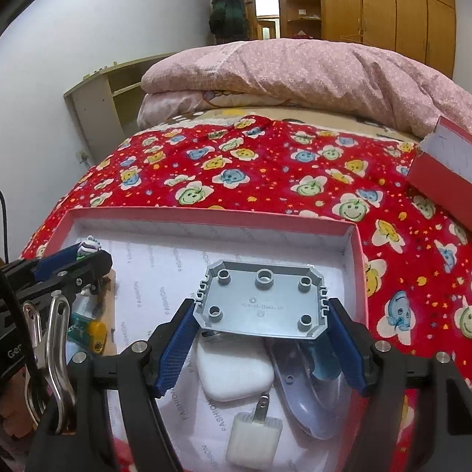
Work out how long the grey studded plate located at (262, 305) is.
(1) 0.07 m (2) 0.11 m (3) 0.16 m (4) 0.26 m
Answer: (1)
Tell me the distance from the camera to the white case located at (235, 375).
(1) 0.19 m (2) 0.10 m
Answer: (2)
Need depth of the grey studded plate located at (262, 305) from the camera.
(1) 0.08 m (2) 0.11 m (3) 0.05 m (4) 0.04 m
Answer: (2)
